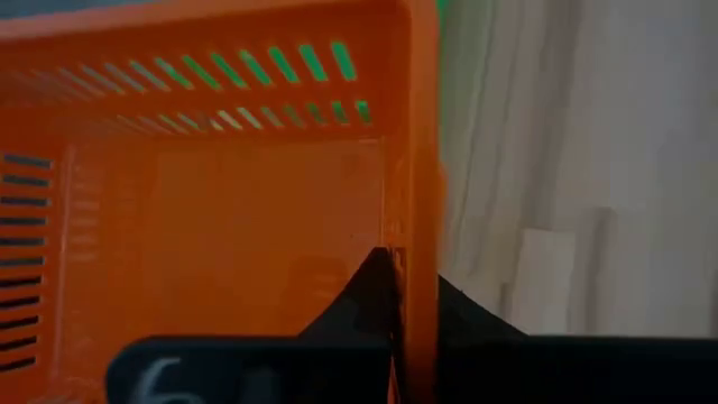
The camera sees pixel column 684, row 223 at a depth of 0.28 metres.
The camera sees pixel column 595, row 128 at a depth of 0.31 metres.
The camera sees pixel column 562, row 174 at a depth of 0.31 metres.
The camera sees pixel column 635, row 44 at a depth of 0.30 metres.
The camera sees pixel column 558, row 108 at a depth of 0.32 metres.
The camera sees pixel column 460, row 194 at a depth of 0.34 metres.
